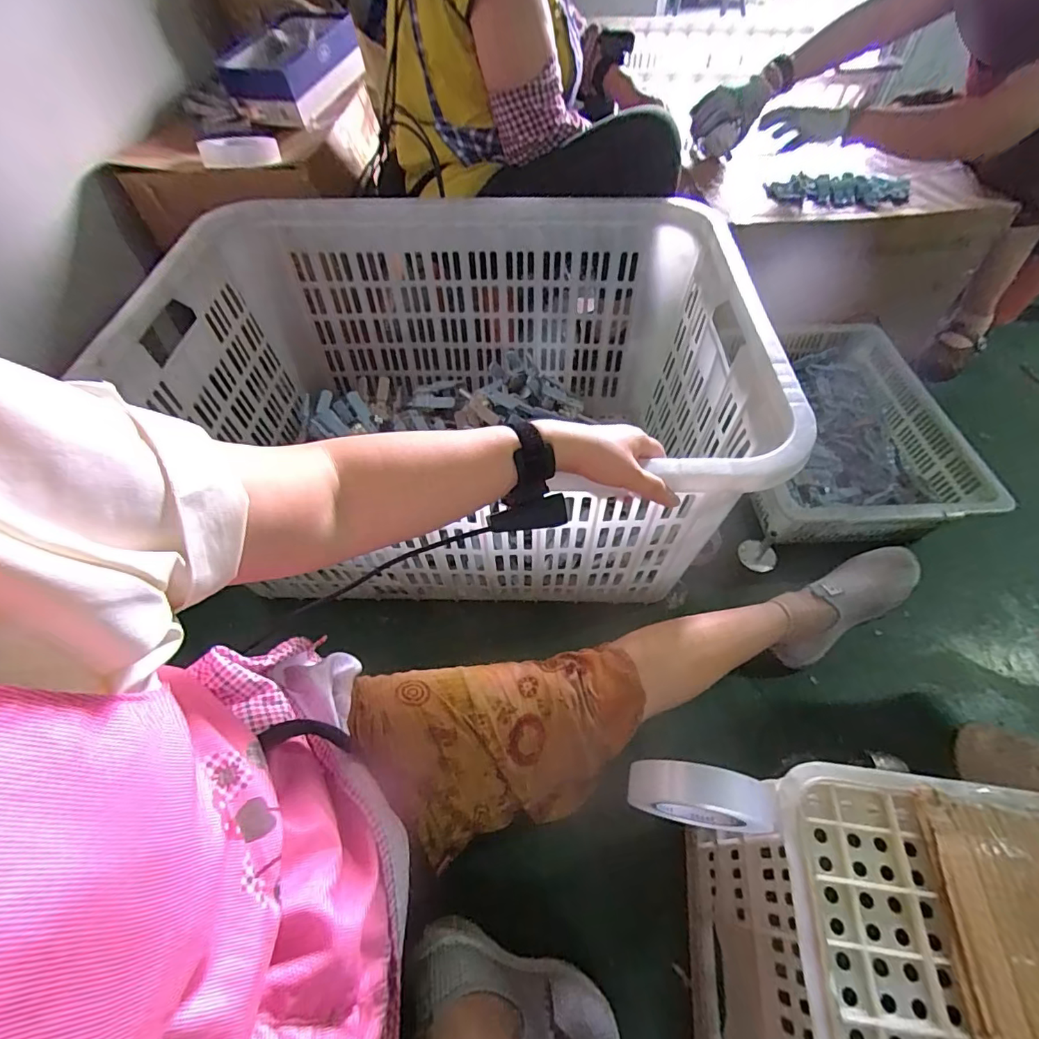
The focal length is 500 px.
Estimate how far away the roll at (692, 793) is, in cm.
45.8
